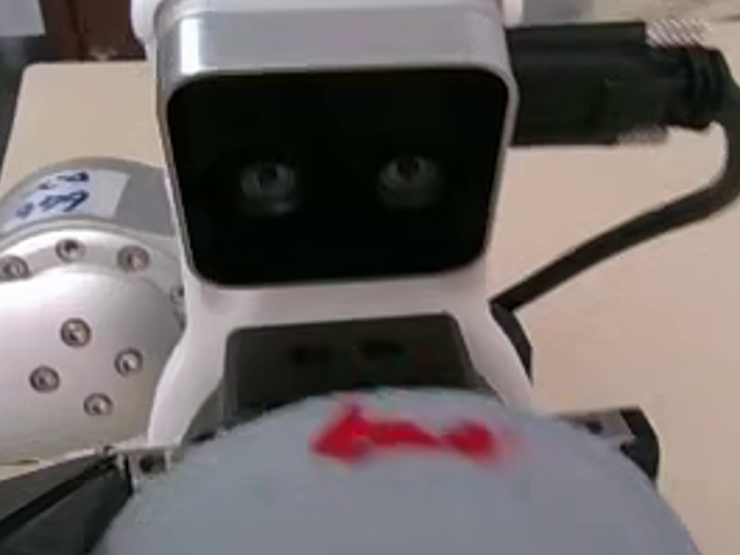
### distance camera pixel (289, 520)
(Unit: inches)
Roughly 3.3in.

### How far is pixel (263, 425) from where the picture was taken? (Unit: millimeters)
Estimated at 94mm.

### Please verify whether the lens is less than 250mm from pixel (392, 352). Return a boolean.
True

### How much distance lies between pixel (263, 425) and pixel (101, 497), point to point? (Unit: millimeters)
Roughly 14mm.

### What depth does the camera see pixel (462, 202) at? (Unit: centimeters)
Approximately 14.0cm.

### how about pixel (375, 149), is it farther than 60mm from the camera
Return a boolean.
True

